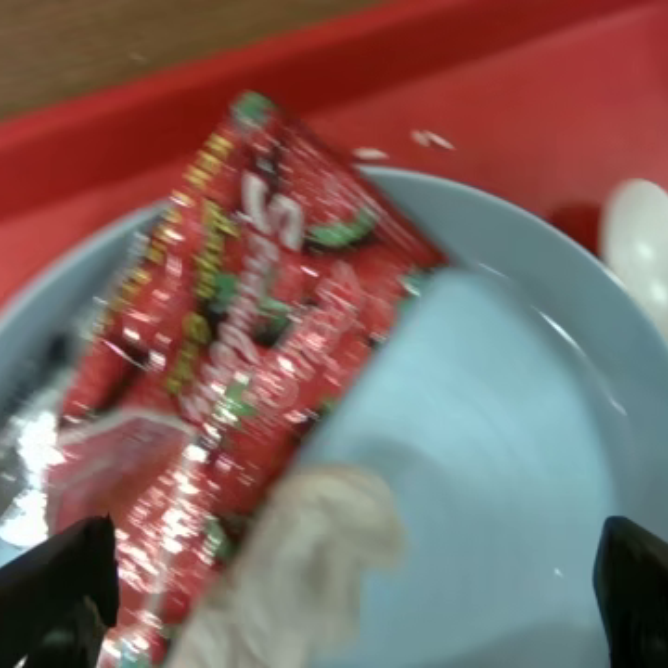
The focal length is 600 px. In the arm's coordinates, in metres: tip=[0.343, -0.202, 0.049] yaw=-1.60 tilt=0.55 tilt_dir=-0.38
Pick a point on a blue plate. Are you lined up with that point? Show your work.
Blue plate: at (522, 416)
Where the gripper would land: (313, 487)
Gap right in the picture ≈ 0.057 m
Gap up in the picture ≈ 0.017 m
Picture right, in the arm's axes = (cos(yaw), sin(yaw)) = (cos(-1.60), sin(-1.60)) = (-0.029, -1.000)
Picture up, in the arm's axes = (-sin(yaw), cos(yaw)) = (1.000, -0.029)
Move = gap right × picture right + gap up × picture up = 0.057 × (-0.029, -1.000) + 0.017 × (1.000, -0.029) = (0.015, -0.057) m
New position = tip + move = (0.343, -0.202) + (0.015, -0.057) = (0.358, -0.259) m
Distance to move = √(0.015² + (-0.057)²) = 0.059 m
Lined up (within 0.02 m)? 0.059 ≥ 0.02, so no
